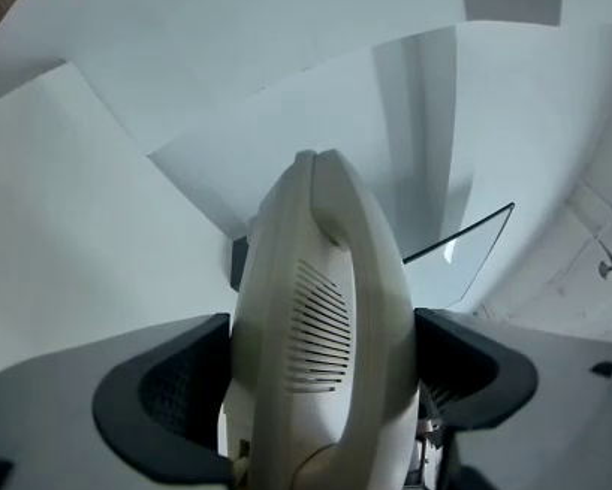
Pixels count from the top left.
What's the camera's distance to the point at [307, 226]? 0.093 meters
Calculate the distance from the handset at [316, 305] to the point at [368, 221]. 0.040 meters
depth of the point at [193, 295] 0.399 meters
